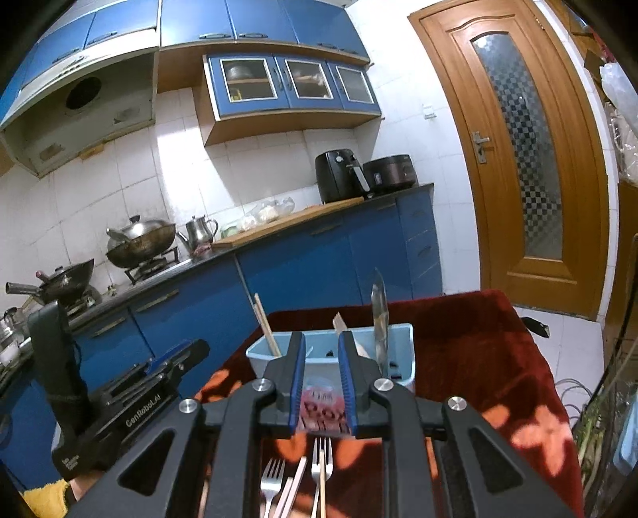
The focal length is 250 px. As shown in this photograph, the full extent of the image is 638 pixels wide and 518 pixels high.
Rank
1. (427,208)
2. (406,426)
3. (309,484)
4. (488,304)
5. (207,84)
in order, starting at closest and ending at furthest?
1. (406,426)
2. (309,484)
3. (488,304)
4. (207,84)
5. (427,208)

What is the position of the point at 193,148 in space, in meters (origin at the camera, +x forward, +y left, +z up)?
(1.021, 0.652, 0.663)

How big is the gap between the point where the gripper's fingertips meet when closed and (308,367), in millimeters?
121

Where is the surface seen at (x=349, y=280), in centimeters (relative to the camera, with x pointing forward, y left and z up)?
(103.7, -12.6, -1.8)

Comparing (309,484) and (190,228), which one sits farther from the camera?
(190,228)

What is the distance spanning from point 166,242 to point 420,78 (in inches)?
63.41

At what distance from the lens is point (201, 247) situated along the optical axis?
1016 mm

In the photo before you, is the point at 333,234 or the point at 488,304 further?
the point at 333,234

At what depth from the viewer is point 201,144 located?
103.9 centimetres

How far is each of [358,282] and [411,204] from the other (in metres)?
0.578

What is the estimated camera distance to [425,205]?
1349 mm

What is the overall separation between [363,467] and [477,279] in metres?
1.512

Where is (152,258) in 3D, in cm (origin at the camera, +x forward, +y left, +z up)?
(80.3, 66.2, 7.0)

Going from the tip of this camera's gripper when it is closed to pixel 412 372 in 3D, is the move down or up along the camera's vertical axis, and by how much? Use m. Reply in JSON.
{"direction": "down", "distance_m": 0.062}

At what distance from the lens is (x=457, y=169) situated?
1.165 m

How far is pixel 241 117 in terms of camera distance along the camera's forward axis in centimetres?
86.6

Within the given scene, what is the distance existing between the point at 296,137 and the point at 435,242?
43.74 inches

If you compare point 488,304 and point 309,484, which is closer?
point 309,484

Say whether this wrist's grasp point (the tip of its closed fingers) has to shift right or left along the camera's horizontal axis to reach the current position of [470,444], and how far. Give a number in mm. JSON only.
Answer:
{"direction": "right", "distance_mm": 42}

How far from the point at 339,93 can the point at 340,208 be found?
81.7 centimetres

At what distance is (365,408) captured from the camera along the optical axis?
73 mm

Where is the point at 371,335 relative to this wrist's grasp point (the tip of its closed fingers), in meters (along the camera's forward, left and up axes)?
(0.139, -0.058, -0.031)

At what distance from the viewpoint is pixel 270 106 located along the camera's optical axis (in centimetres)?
92.0

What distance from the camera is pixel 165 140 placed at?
3.028 ft

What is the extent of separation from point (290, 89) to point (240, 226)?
29.77 inches

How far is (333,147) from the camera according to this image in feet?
4.958

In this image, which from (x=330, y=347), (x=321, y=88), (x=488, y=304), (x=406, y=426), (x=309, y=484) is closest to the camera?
(x=406, y=426)
